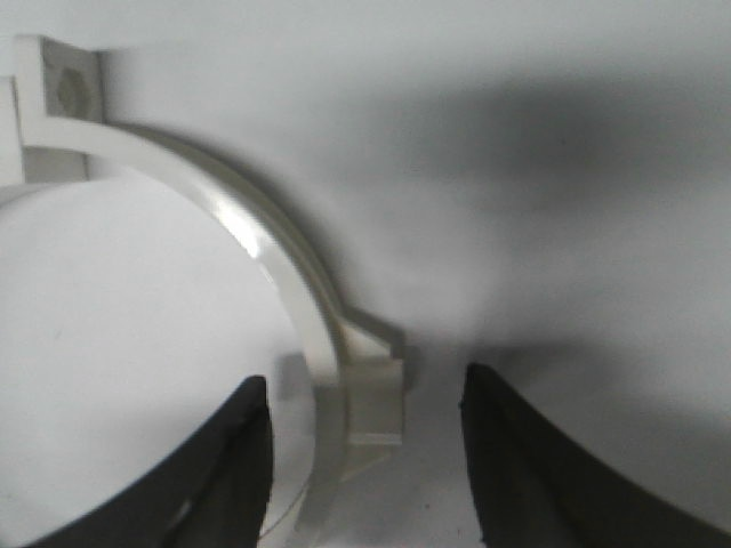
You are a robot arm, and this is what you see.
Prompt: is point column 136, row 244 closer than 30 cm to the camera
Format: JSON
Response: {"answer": true}

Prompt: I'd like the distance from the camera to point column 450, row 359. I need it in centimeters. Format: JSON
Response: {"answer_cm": 12.5}

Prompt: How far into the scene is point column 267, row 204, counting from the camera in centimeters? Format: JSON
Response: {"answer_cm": 11.6}

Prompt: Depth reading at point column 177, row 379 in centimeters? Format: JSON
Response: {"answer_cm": 13.7}

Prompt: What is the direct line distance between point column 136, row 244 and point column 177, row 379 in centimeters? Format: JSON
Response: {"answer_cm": 3.4}

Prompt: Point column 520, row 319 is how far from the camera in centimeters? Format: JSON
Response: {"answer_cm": 12.2}

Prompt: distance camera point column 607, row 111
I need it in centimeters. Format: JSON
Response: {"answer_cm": 11.4}

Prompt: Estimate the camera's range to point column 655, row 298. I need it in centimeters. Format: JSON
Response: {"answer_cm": 11.8}

